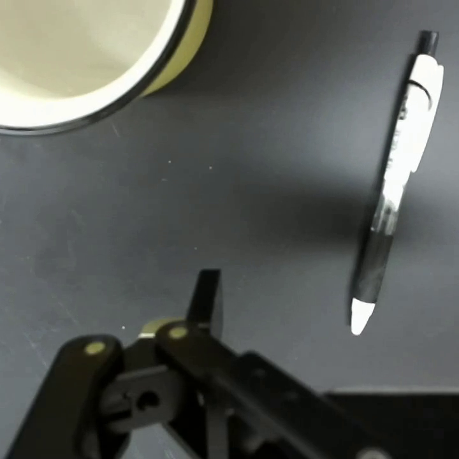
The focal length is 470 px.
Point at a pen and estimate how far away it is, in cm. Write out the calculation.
Position in the image: (396, 182)
Endpoints: (351, 330), (437, 42)
Size in pixels = √((437 - 351)² + (330 - 42)²) = 301 px
Actual size ≈ 14.1 cm
Depth = focal length × actual size / size in pixels = 470 × 14.1 / 301 = 22.0 cm
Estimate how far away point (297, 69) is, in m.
0.203
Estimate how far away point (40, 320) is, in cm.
23.7
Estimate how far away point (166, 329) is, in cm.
11.4
